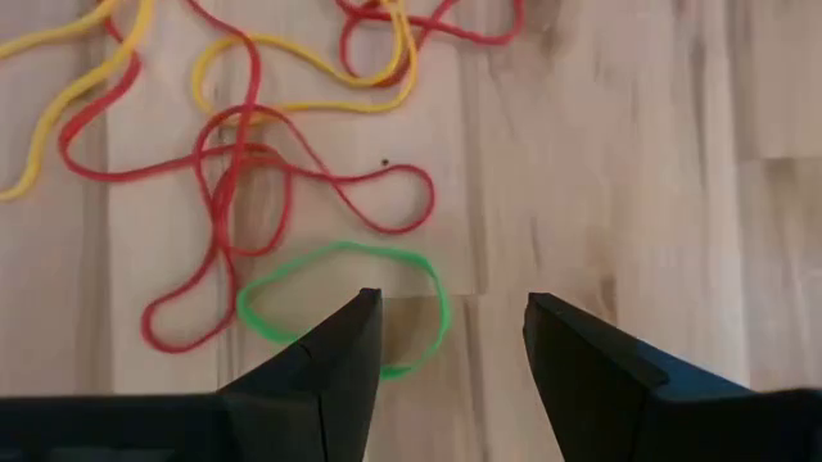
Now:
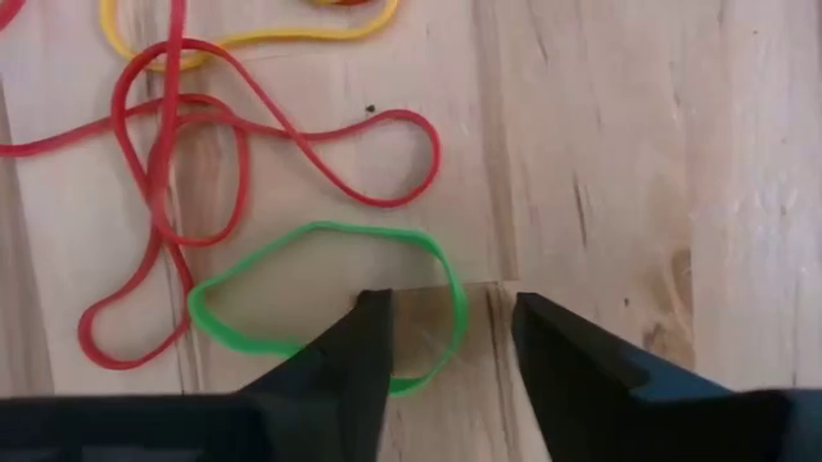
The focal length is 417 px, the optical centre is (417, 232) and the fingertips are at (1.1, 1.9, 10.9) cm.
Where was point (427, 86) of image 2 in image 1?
[427, 150]
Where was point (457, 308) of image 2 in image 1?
[442, 314]
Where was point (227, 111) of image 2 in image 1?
[278, 157]
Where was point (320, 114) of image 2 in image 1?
[348, 163]
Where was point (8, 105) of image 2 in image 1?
[110, 144]
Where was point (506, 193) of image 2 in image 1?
[482, 230]
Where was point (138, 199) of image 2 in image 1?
[203, 218]
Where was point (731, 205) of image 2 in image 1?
[644, 246]
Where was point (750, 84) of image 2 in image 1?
[655, 162]
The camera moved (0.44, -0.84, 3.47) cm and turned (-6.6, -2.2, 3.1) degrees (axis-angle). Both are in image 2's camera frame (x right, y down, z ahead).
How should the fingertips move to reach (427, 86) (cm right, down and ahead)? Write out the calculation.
Match in image 1: (427, 150)
Lens distortion: small
With the camera's turn undone = (427, 150) rotated by (6.6, 2.2, -3.1) degrees = (438, 98)
Shift in y = 98 - 86 = 12 px
Pixels from centre = 98 - 232 = -134 px
Depth = (focal length * move down - pixels from centre * move ahead) / shift = (417 * (-0.84) - (-134) * 3.47) / 12 = (-350.28 - (-464.98)) / 12 = 114.7 / 12 = 9.6 cm
Right of the camera = (x - centre x) * depth / focal length = (427 - 417) * 9.6 / 417 = 0.2 cm
Down from the camera = (y - centre y) * depth / focal length = (86 - 232) * 9.6 / 417 = -3.4 cm
From the fingertips = (right, down, depth) - fingertips = (0.2, -3.4, 9.6) - (1.1, 1.9, 10.9) = (-0.9, -5.3, -1.3) cm
Between the fingers? no
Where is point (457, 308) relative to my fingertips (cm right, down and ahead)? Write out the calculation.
Match in image 1: (442, 314)
Lens distortion: small
With the camera's turn undone = (442, 314) rotated by (6.6, 2.2, -3.1) degrees = (461, 263)
Shift in y = 263 - 308 = -45 px
Pixels from centre = 263 - 232 = 31 px
Depth = (focal length * move down - pixels from centre * move ahead) / shift = (417 * (-0.84) - 31 * 3.47) / (-45) = (-350.28 - 107.57) / (-45) = -457.85 / (-45) = 10.2 cm
Right of the camera = (x - centre x) * depth / focal length = (457 - 417) * 10.2 / 417 = 1.0 cm
Down from the camera = (y - centre y) * depth / focal length = (308 - 232) * 10.2 / 417 = 1.9 cm
From the fingertips = (right, down, depth) - fingertips = (1.0, 1.9, 10.2) - (1.1, 1.9, 10.9) = (-0.1, 0.0, -0.7) cm
Between the fingers? yes
